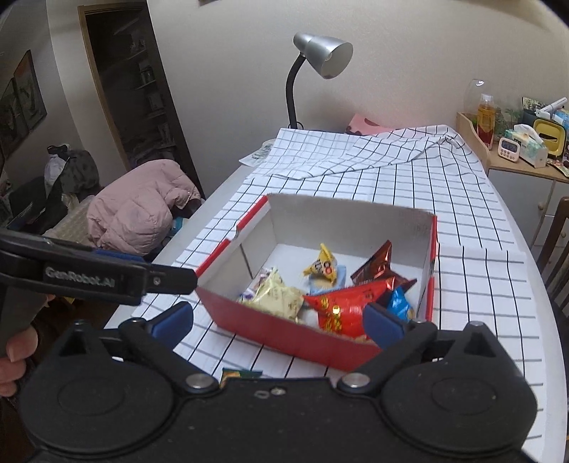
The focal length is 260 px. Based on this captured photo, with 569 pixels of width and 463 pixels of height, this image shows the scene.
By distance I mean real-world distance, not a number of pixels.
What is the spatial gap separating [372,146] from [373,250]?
0.49m

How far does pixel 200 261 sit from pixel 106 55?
10.729 ft

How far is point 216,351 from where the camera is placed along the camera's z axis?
1.142ft

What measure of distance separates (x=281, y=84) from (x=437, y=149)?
2.110 ft

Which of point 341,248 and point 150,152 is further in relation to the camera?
point 150,152

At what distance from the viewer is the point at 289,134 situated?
2.845 ft

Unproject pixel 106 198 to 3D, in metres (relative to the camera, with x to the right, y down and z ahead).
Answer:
(-0.752, -0.191, 0.957)

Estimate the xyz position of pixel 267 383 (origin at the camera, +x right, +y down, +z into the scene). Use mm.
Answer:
(-3, 33, 57)

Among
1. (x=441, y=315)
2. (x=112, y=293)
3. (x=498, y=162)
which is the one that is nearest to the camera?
(x=112, y=293)

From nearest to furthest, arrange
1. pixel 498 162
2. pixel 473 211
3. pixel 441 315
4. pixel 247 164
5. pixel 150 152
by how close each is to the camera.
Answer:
pixel 441 315 < pixel 473 211 < pixel 498 162 < pixel 247 164 < pixel 150 152

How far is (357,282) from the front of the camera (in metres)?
0.37

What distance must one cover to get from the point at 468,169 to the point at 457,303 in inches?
18.30

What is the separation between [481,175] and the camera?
55.7cm

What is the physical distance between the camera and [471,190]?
1.724 feet

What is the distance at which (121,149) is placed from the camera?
1.84 metres

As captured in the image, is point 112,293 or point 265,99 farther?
point 265,99

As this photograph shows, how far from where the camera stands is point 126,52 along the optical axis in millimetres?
2230

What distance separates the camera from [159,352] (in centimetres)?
6.7

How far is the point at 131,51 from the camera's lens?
7.069 feet

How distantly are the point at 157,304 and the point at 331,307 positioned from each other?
0.32m

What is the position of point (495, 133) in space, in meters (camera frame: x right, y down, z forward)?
(0.707, -0.357, 0.598)

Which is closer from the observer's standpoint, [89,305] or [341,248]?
[341,248]

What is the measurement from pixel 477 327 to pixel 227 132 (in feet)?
4.05
